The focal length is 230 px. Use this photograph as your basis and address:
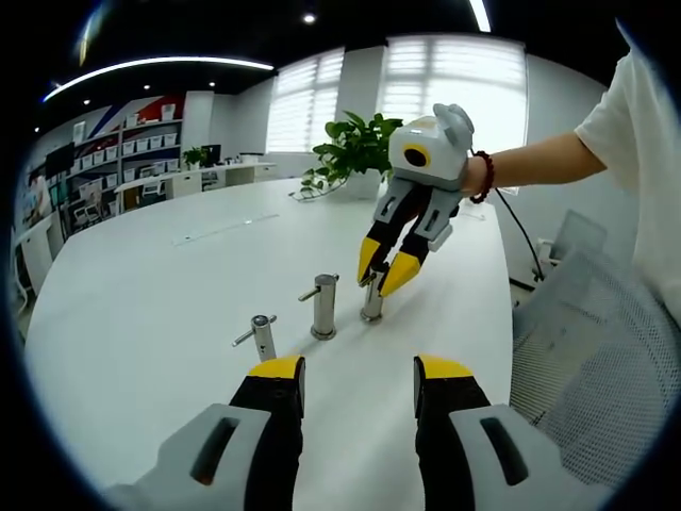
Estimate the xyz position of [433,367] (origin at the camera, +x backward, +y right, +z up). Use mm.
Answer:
(-97, 38, -53)

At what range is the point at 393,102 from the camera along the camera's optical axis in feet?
7.05

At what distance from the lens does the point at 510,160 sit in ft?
0.70

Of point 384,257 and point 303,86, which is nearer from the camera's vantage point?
point 384,257

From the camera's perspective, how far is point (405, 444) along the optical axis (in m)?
0.12

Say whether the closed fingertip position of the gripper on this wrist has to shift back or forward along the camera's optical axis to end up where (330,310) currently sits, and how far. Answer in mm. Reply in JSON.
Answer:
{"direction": "forward", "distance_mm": 89}

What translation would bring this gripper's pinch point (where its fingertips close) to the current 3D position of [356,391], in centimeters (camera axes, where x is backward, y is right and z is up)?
(-4.8, -0.3, -5.0)

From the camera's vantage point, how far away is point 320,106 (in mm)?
2765

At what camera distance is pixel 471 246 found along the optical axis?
1.751 feet

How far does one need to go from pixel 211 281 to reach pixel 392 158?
283 mm

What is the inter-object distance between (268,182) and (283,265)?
98.9 centimetres

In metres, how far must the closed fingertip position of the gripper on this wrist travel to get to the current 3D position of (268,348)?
0.07

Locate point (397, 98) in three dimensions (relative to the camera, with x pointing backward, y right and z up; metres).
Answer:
(-2.104, 0.482, 1.883)

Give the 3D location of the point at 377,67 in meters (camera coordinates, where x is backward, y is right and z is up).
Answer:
(-2.045, 0.263, 2.410)

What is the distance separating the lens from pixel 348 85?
7.672ft

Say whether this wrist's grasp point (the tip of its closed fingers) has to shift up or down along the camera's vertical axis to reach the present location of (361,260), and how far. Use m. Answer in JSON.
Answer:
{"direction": "up", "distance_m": 0.058}

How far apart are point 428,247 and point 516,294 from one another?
2.22 metres

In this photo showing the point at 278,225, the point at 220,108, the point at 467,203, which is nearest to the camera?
the point at 278,225

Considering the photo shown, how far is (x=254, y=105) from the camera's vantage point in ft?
11.56

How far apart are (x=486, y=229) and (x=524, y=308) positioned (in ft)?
1.86

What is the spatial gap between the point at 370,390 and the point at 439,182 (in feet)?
0.66

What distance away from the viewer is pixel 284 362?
3.77 inches

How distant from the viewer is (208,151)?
2567 mm

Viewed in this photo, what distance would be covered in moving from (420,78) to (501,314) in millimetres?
2717

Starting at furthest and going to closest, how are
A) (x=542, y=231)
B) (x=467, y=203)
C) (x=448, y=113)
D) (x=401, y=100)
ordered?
(x=401, y=100)
(x=542, y=231)
(x=467, y=203)
(x=448, y=113)

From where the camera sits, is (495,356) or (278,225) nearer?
(495,356)

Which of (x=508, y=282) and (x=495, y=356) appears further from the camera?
(x=508, y=282)
